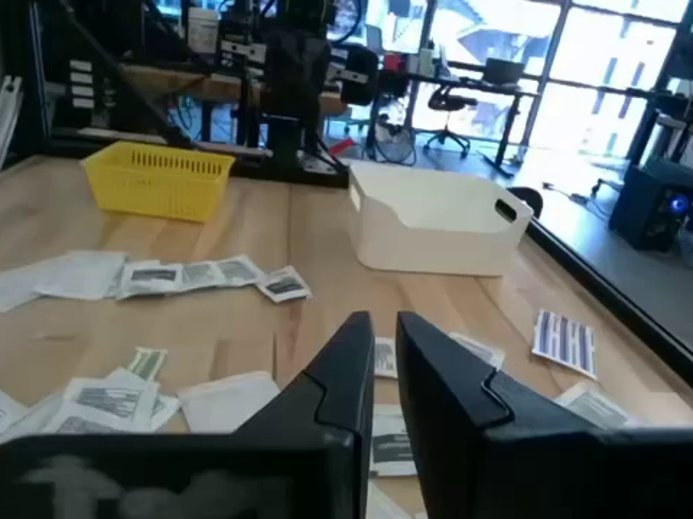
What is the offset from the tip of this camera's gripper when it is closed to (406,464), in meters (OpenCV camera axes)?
(0.025, 0.105, 0.172)

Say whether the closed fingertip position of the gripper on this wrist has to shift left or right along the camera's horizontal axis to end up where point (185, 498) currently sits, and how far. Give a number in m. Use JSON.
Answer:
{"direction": "left", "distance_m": 0.023}

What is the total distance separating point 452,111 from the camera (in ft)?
13.56

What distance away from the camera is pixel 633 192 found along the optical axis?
3.27 meters

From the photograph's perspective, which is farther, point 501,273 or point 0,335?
point 501,273

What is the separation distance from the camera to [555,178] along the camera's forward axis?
4186 mm

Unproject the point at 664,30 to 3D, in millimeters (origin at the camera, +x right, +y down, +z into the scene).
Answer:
(2631, -1892, 3831)

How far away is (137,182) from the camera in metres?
0.52

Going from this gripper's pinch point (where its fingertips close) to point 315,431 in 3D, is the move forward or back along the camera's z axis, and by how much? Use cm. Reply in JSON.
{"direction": "back", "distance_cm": 5.2}

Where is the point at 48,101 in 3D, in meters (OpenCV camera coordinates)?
(-0.423, -0.224, 0.665)

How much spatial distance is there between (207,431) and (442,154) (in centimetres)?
413.6

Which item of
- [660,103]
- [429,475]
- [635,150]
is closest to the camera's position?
[429,475]

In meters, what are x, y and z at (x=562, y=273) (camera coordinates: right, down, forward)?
(0.269, 0.017, 0.585)

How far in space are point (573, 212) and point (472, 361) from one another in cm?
422.2

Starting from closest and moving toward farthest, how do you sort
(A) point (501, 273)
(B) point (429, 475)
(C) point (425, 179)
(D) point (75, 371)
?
(B) point (429, 475)
(D) point (75, 371)
(A) point (501, 273)
(C) point (425, 179)

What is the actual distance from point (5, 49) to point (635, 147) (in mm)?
4431

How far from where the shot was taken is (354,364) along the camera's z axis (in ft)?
0.26

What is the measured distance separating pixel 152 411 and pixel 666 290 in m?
3.14

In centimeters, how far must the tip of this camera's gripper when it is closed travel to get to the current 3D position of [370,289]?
36.5

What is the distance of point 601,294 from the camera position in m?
0.53

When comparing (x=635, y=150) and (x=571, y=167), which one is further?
(x=571, y=167)

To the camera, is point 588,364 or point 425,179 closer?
point 588,364

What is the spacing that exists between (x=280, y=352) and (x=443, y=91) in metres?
4.06

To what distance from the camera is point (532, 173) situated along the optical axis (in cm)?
423.4

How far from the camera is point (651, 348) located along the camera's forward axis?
0.45 meters

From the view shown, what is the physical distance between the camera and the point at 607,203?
3844 mm

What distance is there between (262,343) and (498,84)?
13.589 ft
